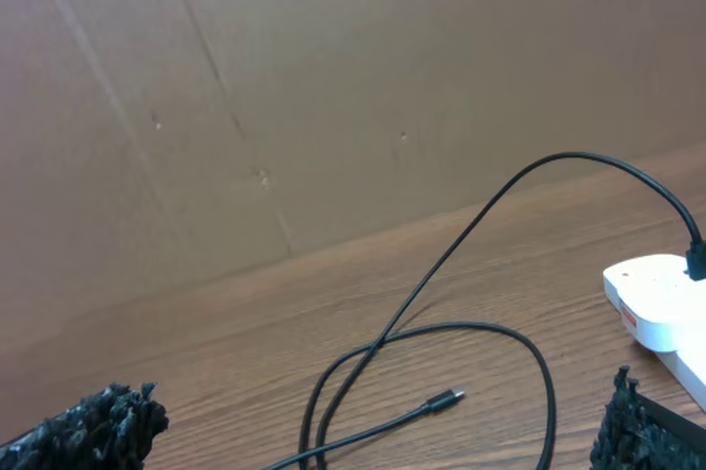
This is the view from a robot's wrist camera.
**Question:** Is the connector seen at x=699, y=255 sitting left or right of the fingertips?
**Answer:** right

**Question:** how far do the fingers have to go forward to get to the connector seen at x=699, y=255
**Answer:** roughly 0.177 metres

